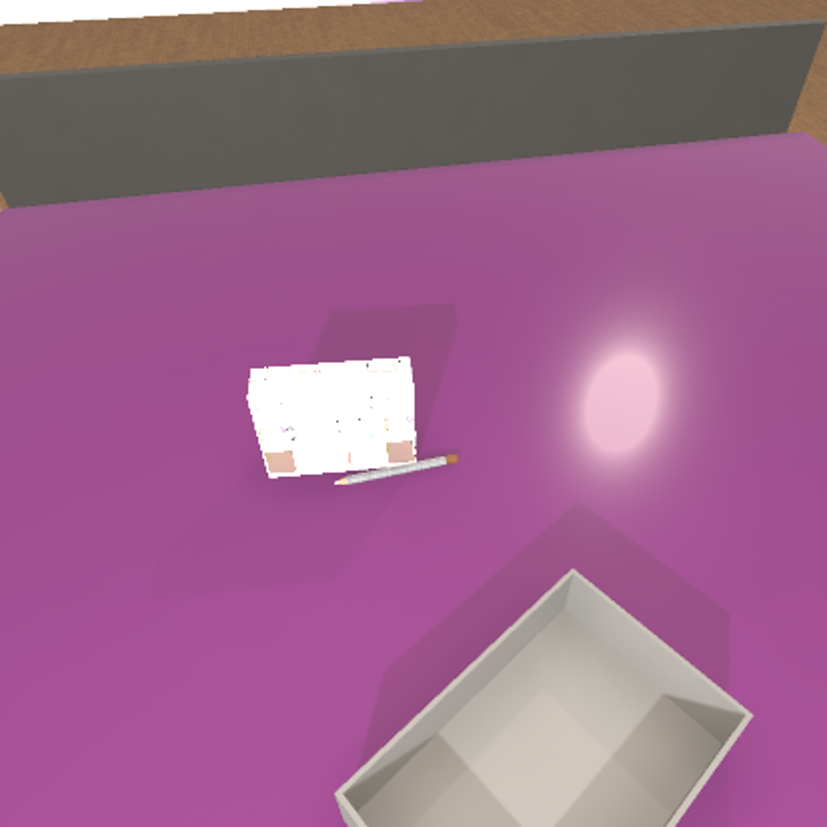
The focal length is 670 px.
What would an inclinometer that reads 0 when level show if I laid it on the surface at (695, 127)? approx. 90 degrees
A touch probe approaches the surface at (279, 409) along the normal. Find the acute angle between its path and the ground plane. approx. 0 degrees
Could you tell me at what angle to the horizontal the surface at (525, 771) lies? approx. 0 degrees
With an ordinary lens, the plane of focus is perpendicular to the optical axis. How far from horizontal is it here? approx. 45 degrees
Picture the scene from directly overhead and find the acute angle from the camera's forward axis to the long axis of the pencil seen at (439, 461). approx. 78 degrees
